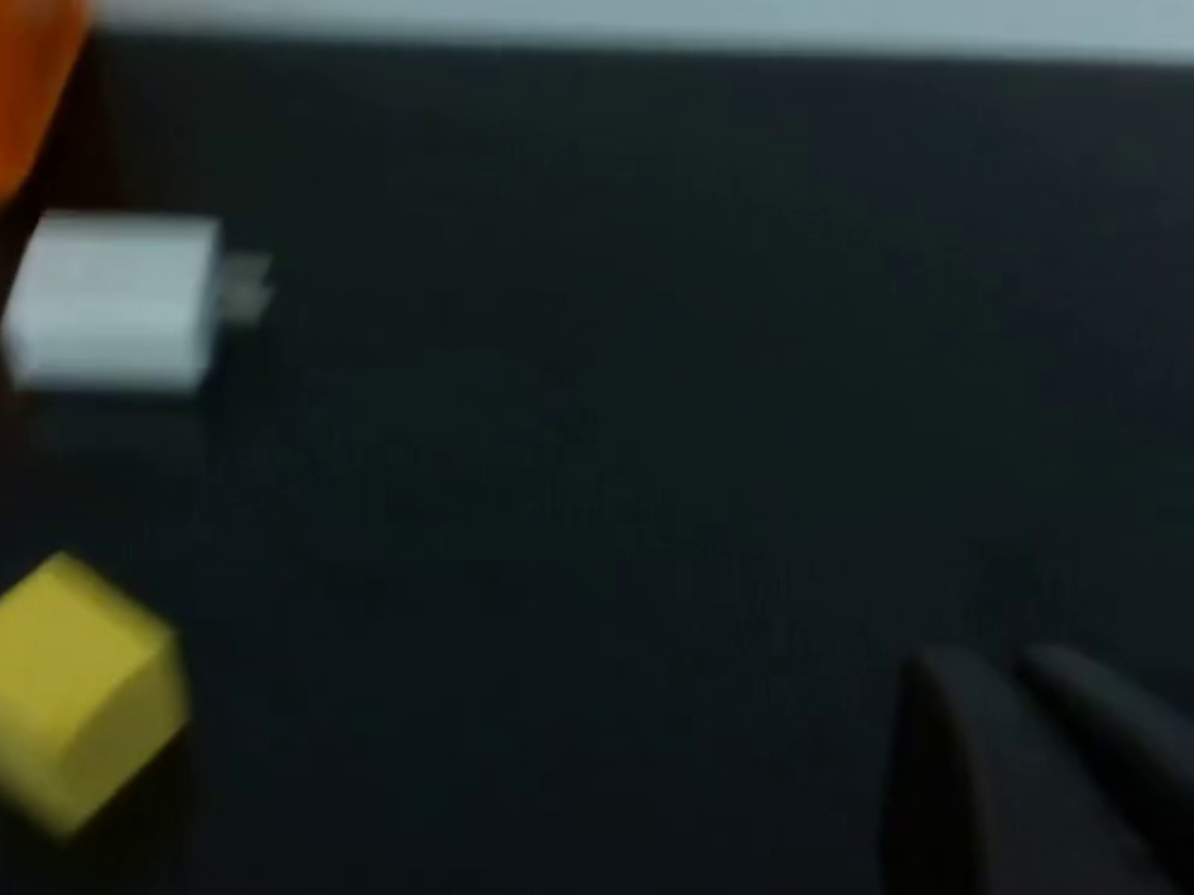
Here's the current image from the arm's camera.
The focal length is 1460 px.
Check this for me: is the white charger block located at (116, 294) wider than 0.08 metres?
no

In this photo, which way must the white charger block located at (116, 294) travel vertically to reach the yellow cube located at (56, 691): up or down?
down

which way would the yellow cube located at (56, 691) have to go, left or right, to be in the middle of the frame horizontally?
right

